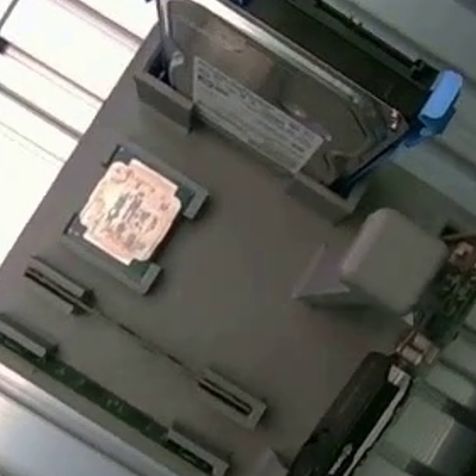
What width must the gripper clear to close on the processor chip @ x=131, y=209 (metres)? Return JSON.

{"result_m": 0.043}

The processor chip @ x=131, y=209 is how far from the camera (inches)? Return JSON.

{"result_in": 13.7}

